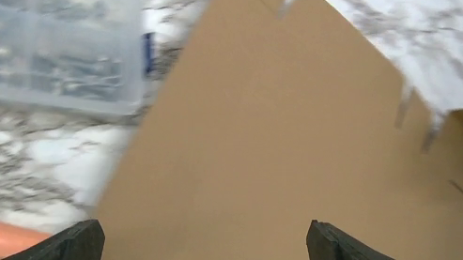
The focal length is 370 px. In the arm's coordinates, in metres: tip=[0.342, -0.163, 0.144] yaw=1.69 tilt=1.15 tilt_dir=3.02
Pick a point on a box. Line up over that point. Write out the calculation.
Box: pixel (21, 28)
Spot straight below the gripper: (126, 244)
Gap right in the image ≈ -0.080 m
Gap up in the image ≈ 0.133 m
Image right, in the arm's axes = (cos(yaw), sin(yaw)) = (cos(1.69), sin(1.69)) = (-0.119, 0.993)
Image up, in the arm's axes = (-sin(yaw), cos(yaw)) = (-0.993, -0.119)
Move = gap right * image right + gap up * image up = -0.080 * (-0.119, 0.993) + 0.133 * (-0.993, -0.119) = (-0.123, -0.095) m
New position = tip + move = (0.342, -0.163) + (-0.123, -0.095) = (0.219, -0.258) m
Length of the move = sqrt((-0.123)^2 + (-0.095)^2) = 0.155 m
Lined up already (within 0.02 m)? 0.155 >= 0.02, so no
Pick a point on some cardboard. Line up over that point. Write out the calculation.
Cardboard: pixel (269, 134)
Spot straight below the gripper: (126, 244)
Gap right in the image ≈ 0.121 m
Gap up in the image ≈ 0.099 m
Image right, in the arm's axes = (cos(yaw), sin(yaw)) = (cos(1.69), sin(1.69)) = (-0.119, 0.993)
Image up, in the arm's axes = (-sin(yaw), cos(yaw)) = (-0.993, -0.119)
Move = gap right * image right + gap up * image up = 0.121 * (-0.119, 0.993) + 0.099 * (-0.993, -0.119) = (-0.113, 0.108) m
New position = tip + move = (0.342, -0.163) + (-0.113, 0.108) = (0.229, -0.055) m
Length of the move = sqrt((-0.113)^2 + 0.108^2) = 0.156 m
Lined up already (within 0.02 m)? 0.156 >= 0.02, so no
